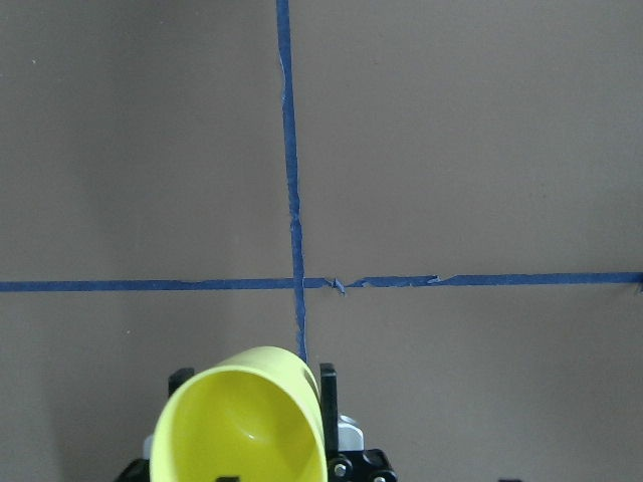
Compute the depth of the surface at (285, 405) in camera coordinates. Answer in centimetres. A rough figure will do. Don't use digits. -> twenty-one centimetres
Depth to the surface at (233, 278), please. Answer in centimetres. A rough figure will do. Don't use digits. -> forty-three centimetres
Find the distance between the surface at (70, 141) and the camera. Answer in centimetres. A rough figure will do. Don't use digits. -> forty-one centimetres
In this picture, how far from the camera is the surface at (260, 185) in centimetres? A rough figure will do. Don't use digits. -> forty-one centimetres
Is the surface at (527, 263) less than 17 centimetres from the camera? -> no
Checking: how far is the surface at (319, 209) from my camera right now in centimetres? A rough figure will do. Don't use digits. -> forty-one centimetres
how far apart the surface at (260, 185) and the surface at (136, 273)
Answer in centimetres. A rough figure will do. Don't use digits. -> fourteen centimetres
